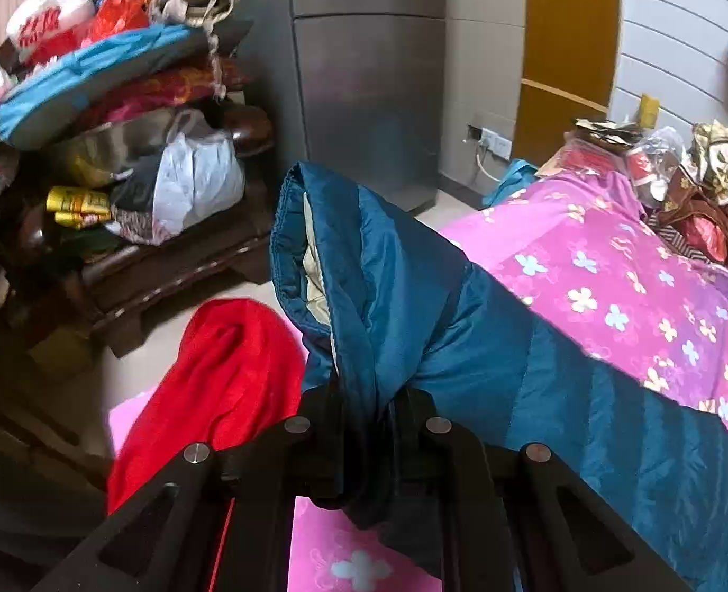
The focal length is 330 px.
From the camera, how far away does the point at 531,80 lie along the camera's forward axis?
2.856ft

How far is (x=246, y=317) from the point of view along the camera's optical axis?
0.957 ft

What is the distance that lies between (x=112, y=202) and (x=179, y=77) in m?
0.352

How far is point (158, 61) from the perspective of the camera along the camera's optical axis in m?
0.465

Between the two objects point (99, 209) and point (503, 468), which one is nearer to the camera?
point (503, 468)

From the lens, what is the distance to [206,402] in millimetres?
259

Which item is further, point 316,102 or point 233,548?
point 316,102

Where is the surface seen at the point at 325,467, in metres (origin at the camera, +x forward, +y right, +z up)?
(0.067, -0.009, -0.039)

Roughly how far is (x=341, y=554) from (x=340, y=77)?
3.178 ft

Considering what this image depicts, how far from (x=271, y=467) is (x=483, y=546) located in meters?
0.046

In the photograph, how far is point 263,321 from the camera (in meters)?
0.287

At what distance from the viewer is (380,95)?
0.864 meters

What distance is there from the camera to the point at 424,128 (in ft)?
3.524

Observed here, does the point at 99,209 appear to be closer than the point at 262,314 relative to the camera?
No

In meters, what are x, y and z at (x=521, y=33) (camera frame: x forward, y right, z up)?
(0.785, 0.568, 0.938)

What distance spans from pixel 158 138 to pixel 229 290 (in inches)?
22.24

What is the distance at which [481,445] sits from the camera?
0.069 meters

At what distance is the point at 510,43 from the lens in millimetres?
851

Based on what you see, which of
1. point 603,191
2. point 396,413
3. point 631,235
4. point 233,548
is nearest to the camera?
point 233,548

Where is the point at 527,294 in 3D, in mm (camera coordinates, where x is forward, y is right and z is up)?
(372, 203, 1)

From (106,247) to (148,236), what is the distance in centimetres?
14.0

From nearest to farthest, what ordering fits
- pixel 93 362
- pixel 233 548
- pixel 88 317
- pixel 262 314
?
pixel 233 548
pixel 262 314
pixel 88 317
pixel 93 362

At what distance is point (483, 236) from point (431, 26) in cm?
88.2
